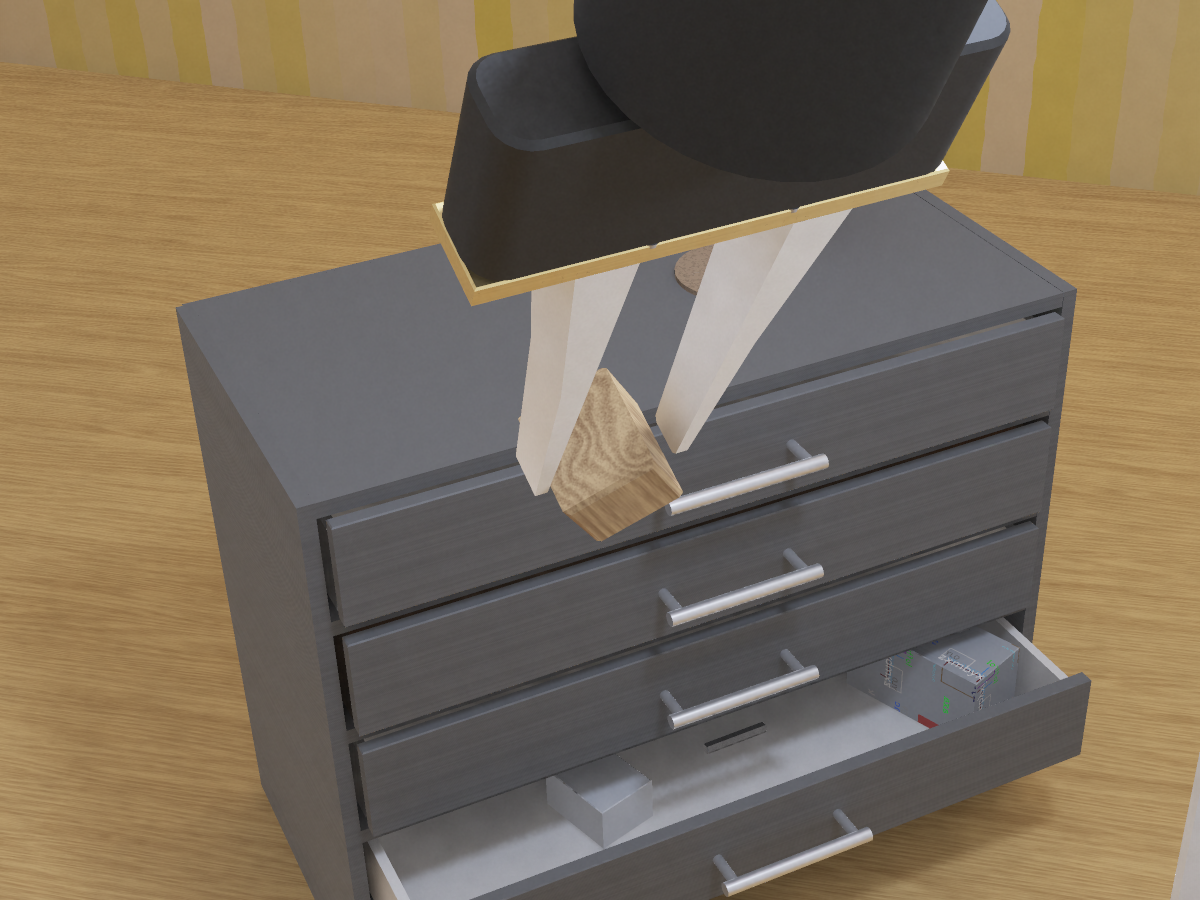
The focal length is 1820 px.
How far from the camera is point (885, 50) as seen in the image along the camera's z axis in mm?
302

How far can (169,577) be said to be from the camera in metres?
1.932

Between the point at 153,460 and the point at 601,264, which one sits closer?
the point at 601,264

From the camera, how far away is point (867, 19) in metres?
0.294

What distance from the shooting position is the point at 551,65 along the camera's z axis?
336mm

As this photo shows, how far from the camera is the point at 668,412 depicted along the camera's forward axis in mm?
477

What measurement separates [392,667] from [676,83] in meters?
0.966

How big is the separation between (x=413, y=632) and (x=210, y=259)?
4.722ft

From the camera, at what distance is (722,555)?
4.362 feet

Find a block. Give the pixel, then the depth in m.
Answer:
(612, 464), 0.460 m

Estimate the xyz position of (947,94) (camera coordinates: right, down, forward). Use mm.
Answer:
(71, -72, 370)

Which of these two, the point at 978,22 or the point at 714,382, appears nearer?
the point at 978,22

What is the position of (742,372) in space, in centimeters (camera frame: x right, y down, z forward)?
(10.1, -5.5, 128.5)

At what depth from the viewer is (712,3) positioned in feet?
0.976

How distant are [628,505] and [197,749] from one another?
4.329ft

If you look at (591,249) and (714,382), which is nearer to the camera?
(591,249)

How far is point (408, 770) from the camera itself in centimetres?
129.7

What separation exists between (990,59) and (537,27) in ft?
8.368
